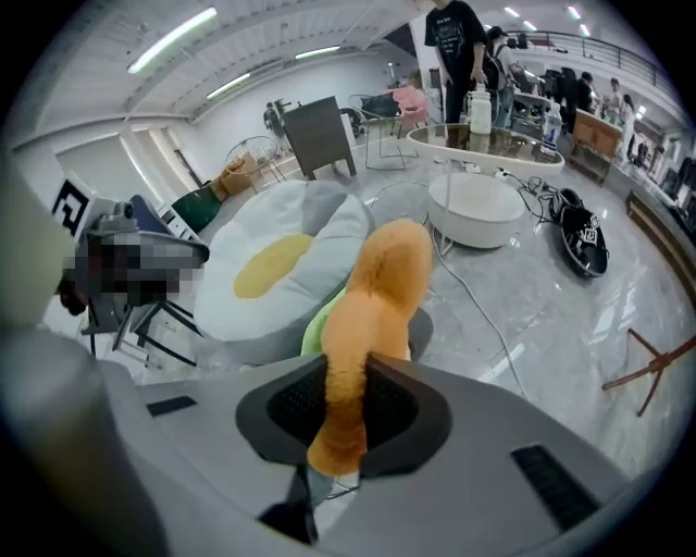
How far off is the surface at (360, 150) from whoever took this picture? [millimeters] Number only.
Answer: 2131
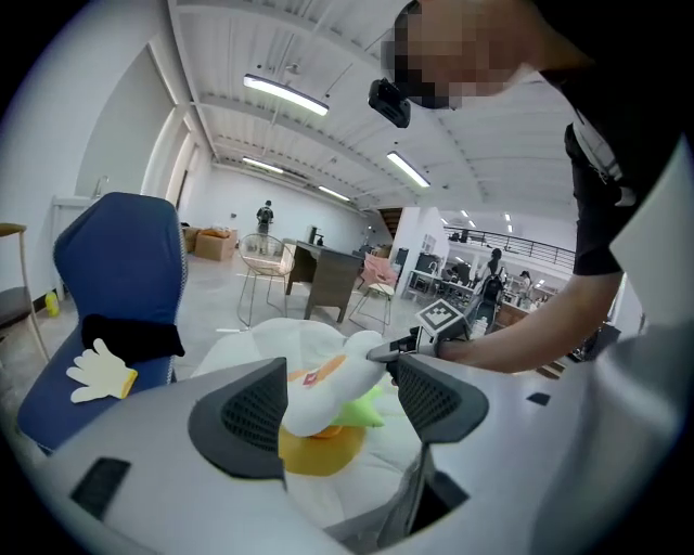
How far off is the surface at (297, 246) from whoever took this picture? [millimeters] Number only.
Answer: 1984
